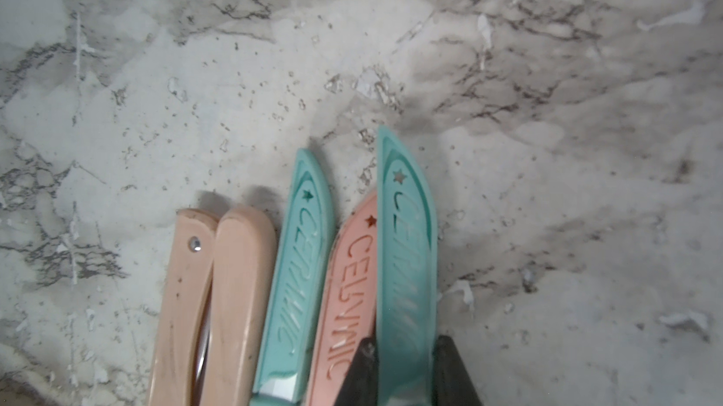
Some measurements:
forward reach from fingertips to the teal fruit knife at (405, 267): 0.7 centimetres
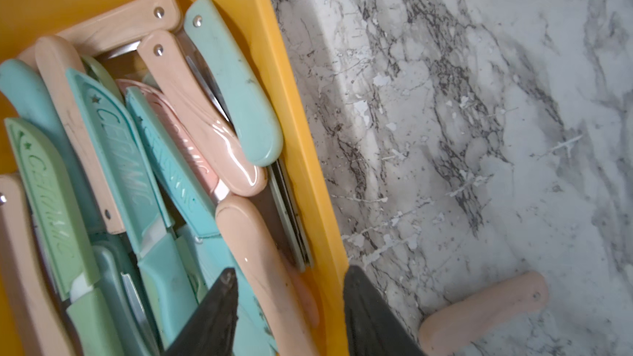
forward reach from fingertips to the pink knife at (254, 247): 2.7 centimetres
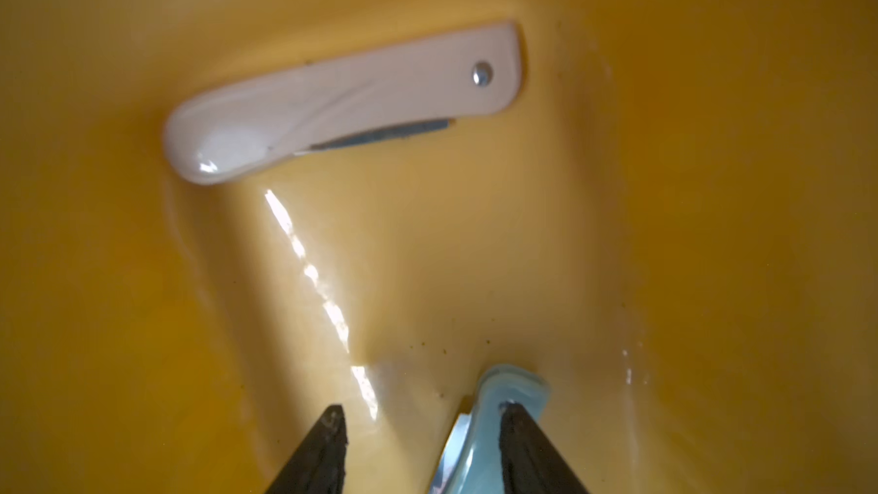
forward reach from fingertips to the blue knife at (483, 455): 0.8 centimetres
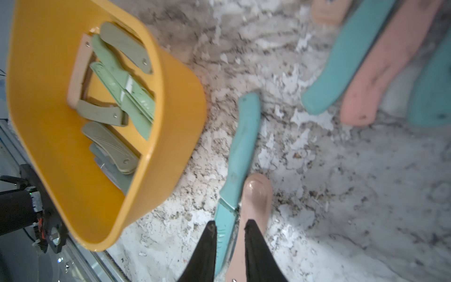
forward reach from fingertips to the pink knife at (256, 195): 2.5 centimetres
